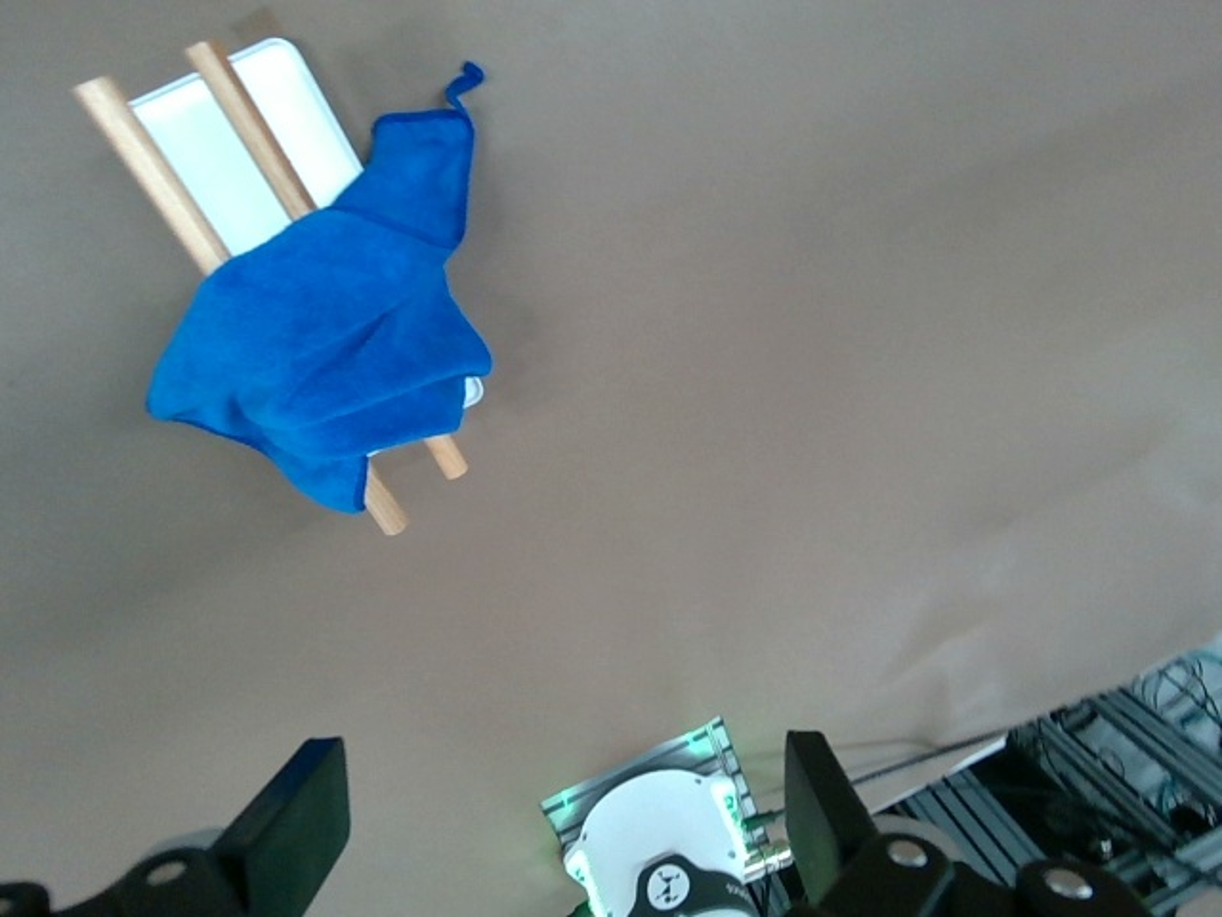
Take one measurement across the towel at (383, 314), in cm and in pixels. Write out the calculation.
Actual size ≈ 13.1 cm
Edge pixels: (298, 222), (463, 400)
Size in pixels = √((463 − 298)² + (400 − 222)²) = 243 px
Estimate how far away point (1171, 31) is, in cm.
55.1
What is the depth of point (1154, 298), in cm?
65.3
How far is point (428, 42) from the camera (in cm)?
42.7
